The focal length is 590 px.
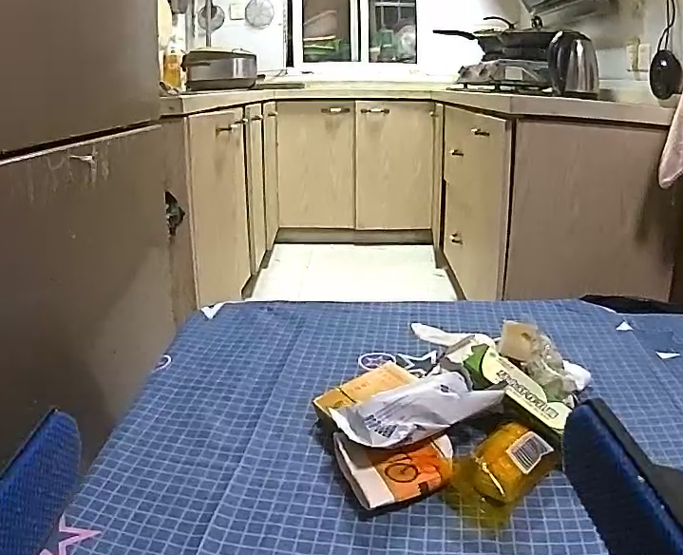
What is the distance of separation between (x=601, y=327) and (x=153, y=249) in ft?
2.424

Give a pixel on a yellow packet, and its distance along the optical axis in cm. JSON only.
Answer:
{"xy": [510, 461], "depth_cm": 40.4}

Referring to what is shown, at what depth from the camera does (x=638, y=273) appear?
4.772 ft

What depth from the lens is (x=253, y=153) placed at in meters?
2.238

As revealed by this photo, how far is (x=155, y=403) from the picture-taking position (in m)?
0.544

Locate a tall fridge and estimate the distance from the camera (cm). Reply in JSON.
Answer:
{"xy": [35, 52], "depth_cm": 57.4}

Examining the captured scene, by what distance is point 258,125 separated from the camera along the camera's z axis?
92.09 inches

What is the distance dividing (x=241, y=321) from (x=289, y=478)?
322 millimetres

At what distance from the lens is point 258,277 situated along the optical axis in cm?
249.9

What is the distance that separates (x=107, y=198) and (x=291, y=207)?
7.159 ft

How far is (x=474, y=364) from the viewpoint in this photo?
0.493 m

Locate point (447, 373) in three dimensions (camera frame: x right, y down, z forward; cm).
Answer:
(9.0, 8.1, 48.1)

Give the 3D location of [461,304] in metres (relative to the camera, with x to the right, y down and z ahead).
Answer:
(0.165, 0.038, 0.793)

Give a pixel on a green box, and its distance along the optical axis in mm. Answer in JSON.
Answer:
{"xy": [529, 394], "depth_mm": 468}

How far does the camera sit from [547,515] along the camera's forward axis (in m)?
0.392

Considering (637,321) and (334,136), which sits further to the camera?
(334,136)

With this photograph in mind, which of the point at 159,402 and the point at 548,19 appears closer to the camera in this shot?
the point at 159,402

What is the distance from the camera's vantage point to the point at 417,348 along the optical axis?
0.664 metres

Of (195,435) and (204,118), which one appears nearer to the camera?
(195,435)

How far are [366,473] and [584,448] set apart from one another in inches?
12.78
